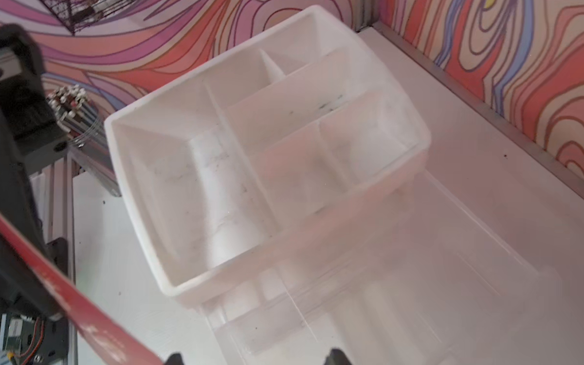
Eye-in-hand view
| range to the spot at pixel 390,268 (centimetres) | 44.8 |
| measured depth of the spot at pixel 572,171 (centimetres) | 51.0 |
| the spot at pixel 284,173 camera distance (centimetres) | 28.1 |
